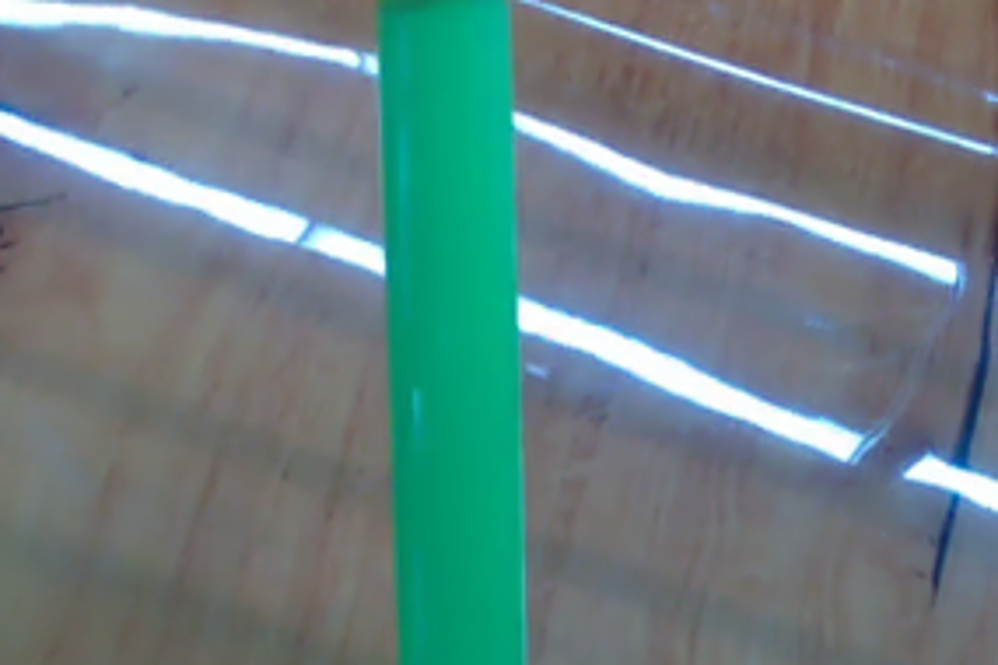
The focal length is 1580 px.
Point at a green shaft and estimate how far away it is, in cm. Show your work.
Location: (449, 29)
Edges: (396, 486), (518, 483)
Size in the image = √((518 - 396)² + (486 - 483)²) = 122 px
True size ≈ 1.1 cm
Distance = focal length × true size / size in the image = 1580 × 1.1 / 122 = 14.2 cm
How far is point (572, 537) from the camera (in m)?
0.350
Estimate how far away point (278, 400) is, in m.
0.358
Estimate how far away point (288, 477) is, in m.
0.350
